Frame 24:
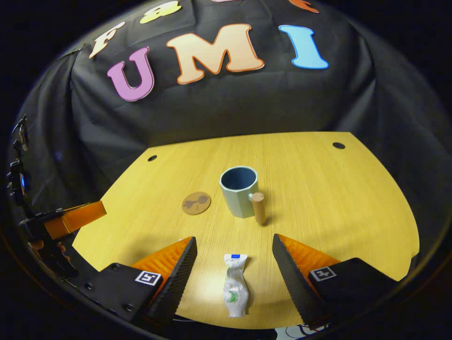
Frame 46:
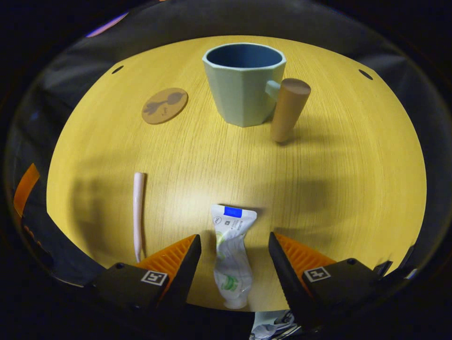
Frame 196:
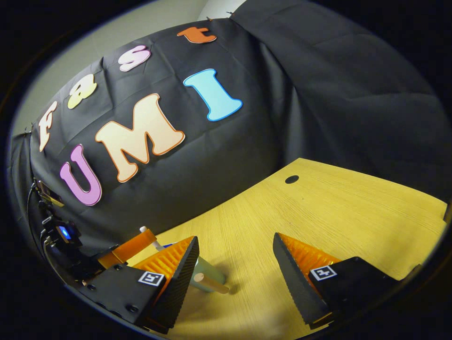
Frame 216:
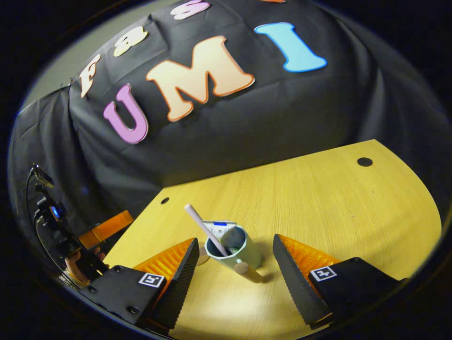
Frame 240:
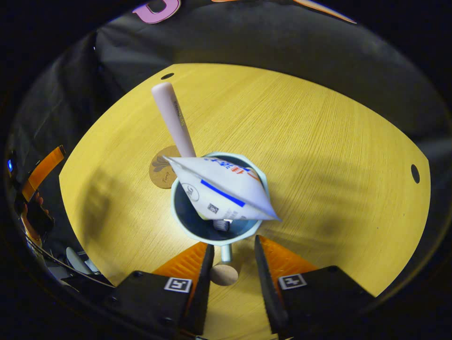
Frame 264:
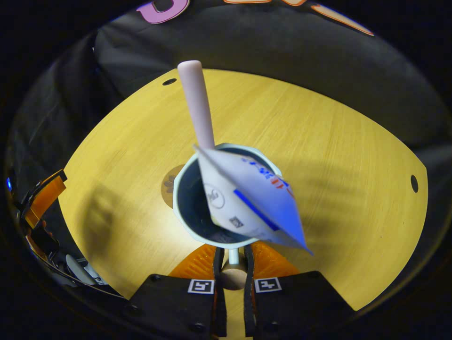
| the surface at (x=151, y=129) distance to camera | 11.4 inches |
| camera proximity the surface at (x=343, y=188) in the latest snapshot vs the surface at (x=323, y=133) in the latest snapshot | The surface at (x=343, y=188) in the latest snapshot |
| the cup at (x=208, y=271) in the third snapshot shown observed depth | 8.3 inches |
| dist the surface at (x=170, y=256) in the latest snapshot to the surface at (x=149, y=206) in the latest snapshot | 3.6 inches |
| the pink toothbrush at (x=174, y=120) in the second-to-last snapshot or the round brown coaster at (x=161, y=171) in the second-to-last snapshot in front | The pink toothbrush |
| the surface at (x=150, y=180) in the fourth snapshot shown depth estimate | 29.1 inches |
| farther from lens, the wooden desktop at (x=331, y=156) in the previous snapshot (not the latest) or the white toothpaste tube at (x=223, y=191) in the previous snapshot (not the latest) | The wooden desktop |
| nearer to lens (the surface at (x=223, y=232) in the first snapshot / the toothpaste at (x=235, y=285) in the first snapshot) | The toothpaste at (x=235, y=285) in the first snapshot |
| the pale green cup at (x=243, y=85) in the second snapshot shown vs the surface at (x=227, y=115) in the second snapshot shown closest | The pale green cup at (x=243, y=85) in the second snapshot shown |
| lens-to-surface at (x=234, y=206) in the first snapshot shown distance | 11.5 inches |
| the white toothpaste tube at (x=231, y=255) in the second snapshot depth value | 5.3 inches |
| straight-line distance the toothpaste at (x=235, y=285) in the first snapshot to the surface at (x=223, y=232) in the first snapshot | 5.2 inches |
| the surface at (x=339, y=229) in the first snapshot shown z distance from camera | 8.5 inches |
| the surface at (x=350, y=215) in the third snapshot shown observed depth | 8.2 inches |
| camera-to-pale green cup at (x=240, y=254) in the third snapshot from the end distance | 6.5 inches |
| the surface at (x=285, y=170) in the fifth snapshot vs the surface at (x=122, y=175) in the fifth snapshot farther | The surface at (x=122, y=175) in the fifth snapshot |
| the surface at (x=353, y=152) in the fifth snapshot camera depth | 7.0 inches |
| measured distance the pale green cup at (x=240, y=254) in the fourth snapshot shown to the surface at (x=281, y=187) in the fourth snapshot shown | 10.4 inches |
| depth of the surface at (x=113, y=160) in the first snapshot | 29.0 inches |
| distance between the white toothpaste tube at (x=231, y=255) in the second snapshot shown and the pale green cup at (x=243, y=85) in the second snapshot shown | 7.1 inches |
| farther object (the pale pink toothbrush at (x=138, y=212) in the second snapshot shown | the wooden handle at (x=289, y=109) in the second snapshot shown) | The pale pink toothbrush |
